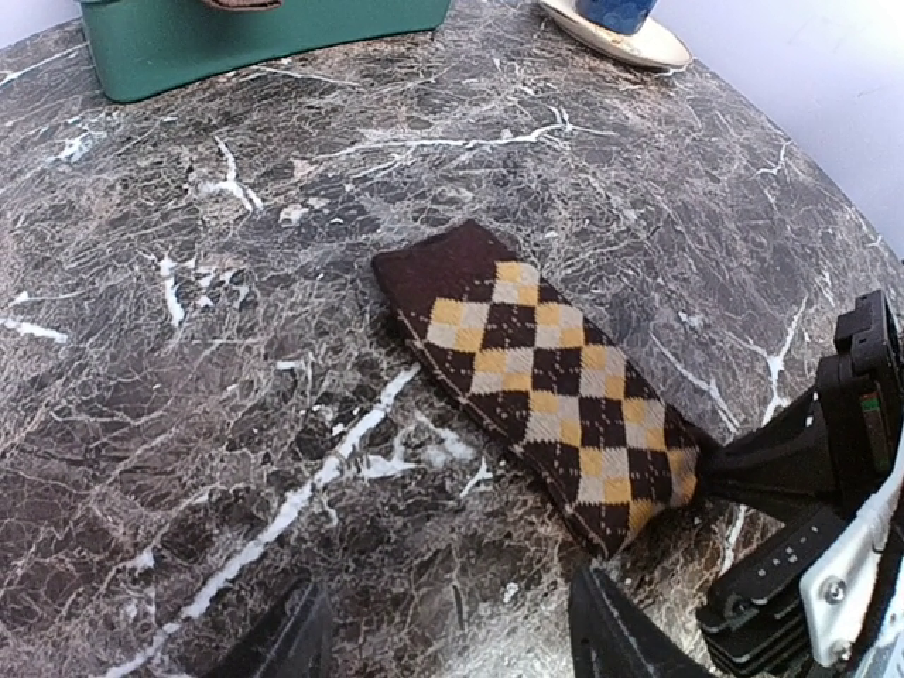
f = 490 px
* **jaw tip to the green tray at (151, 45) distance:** 31.7 cm.
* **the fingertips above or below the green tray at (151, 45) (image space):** Below.
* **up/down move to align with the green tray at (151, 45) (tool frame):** Up by 16.1 cm.
